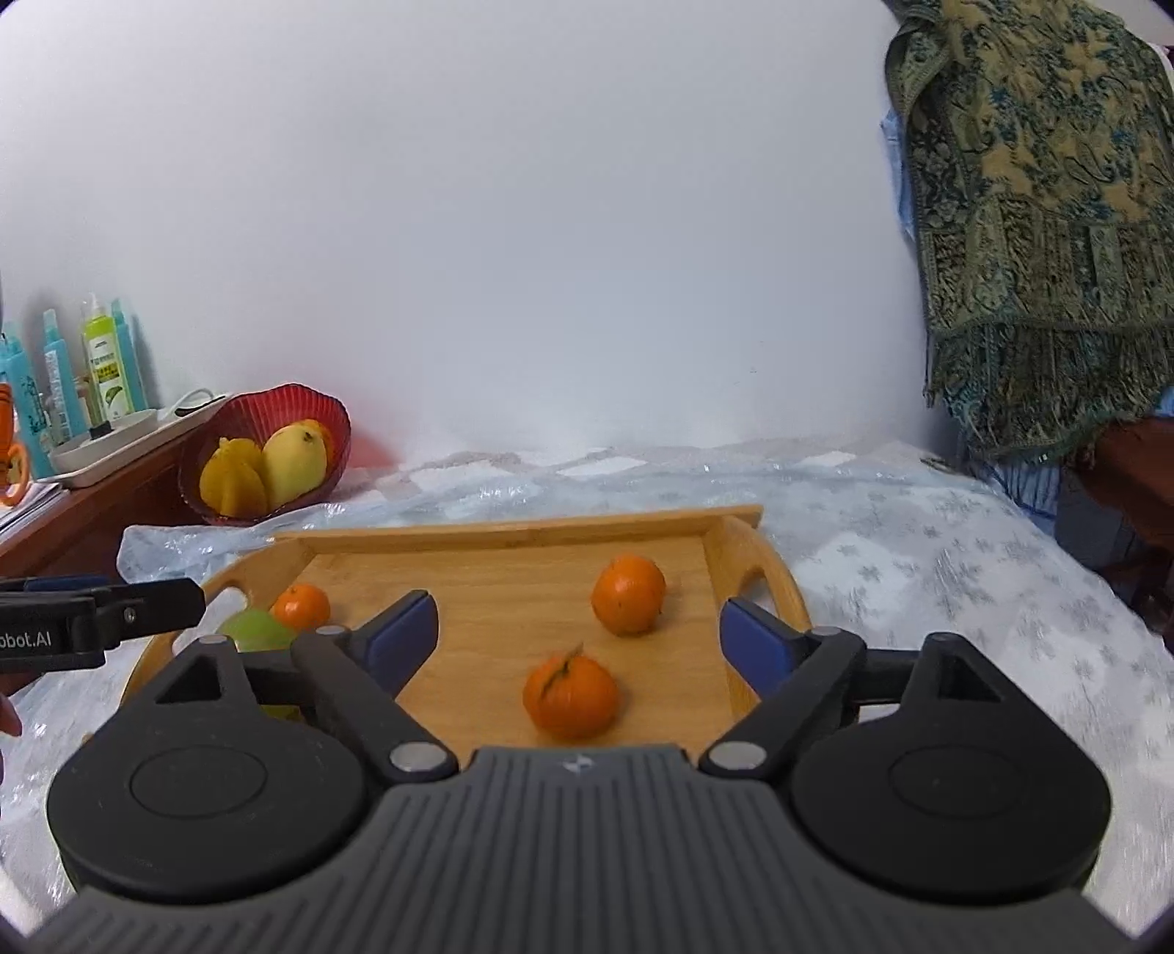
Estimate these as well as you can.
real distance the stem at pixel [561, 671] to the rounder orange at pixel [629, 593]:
64 mm
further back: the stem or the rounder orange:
the rounder orange
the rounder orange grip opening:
38 mm
